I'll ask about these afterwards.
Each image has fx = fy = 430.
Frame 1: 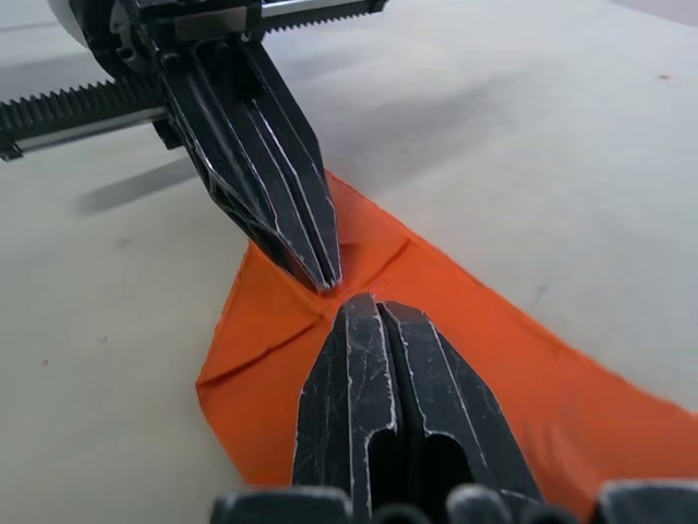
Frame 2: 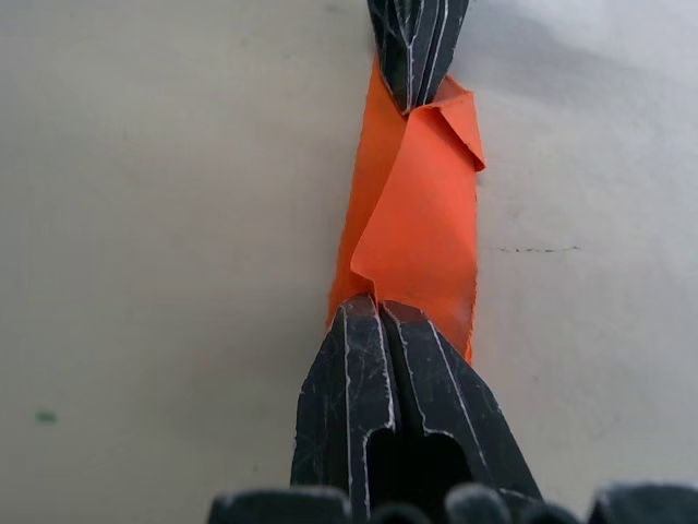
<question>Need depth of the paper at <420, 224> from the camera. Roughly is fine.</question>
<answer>Somewhere near 11 centimeters.</answer>
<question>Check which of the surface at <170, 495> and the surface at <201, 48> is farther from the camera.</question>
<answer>The surface at <201, 48> is deeper.</answer>
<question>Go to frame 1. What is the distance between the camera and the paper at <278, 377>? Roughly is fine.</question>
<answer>About 10 centimeters from the camera.</answer>
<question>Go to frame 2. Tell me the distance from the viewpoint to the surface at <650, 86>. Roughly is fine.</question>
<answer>The camera is 19 centimeters from the surface at <650, 86>.</answer>
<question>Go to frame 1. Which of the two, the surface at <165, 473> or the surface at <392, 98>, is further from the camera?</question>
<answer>Looks like the surface at <392, 98>.</answer>
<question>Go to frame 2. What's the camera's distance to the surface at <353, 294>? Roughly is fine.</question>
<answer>It's 10 centimeters away.</answer>
